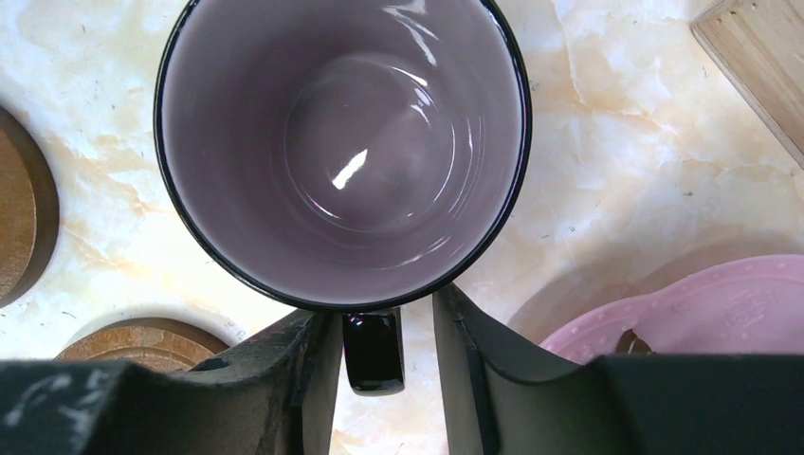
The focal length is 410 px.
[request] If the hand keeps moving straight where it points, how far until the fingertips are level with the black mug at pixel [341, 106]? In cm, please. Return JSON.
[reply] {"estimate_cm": 6.7}
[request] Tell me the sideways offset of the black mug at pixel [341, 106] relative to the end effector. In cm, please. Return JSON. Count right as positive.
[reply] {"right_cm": -2.1}
